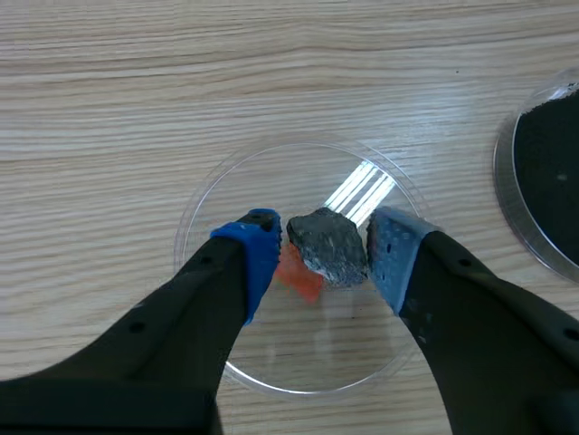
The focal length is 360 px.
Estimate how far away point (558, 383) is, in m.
0.063
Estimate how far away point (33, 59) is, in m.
0.147
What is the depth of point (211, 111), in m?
0.144
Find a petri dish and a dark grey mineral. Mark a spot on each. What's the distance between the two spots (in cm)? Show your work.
Petri dish: pixel (327, 349), depth ≈ 12.5 cm
Dark grey mineral: pixel (327, 239), depth ≈ 13.2 cm
Difference in the image plane ≈ 3.8 cm
Depth difference = 13.2 − 12.5 = 0.7 cm
Distance = √(difference in the image plane² + depth difference²) = √(3.8² + 0.7²) = 3.9 cm
